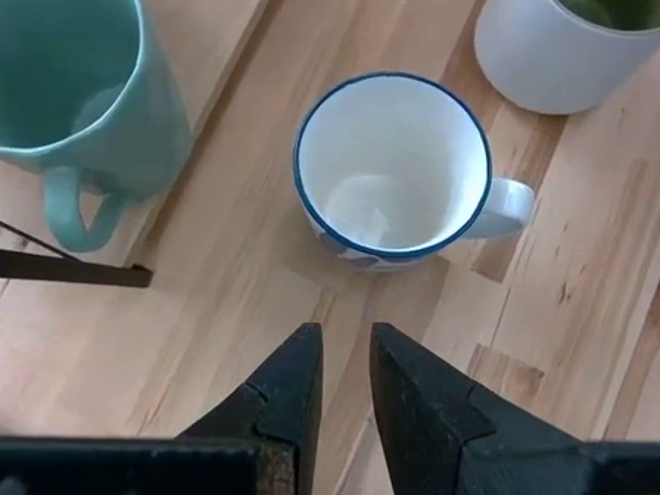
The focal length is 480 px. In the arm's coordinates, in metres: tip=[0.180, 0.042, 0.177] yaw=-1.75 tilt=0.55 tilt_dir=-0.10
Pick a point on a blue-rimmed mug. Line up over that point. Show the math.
Blue-rimmed mug: at (392, 167)
Where the gripper would land: (340, 355)
Error right in the picture ~ 0.034 m
Error up in the picture ~ 0.111 m
Picture right, in the arm's axes = (cos(yaw), sin(yaw)) = (cos(-1.75), sin(-1.75)) = (-0.178, -0.984)
Picture up, in the arm's axes = (-sin(yaw), cos(yaw)) = (0.984, -0.178)
Move = error right * picture right + error up * picture up = 0.034 * (-0.178, -0.984) + 0.111 * (0.984, -0.178) = (0.103, -0.053) m
New position = tip + move = (0.180, 0.042) + (0.103, -0.053) = (0.283, -0.011) m
Distance to move = sqrt(0.103**2 + (-0.053)**2) = 0.116 m
Lined up before moving (within 0.02 m)? 0.116 >= 0.02, so no
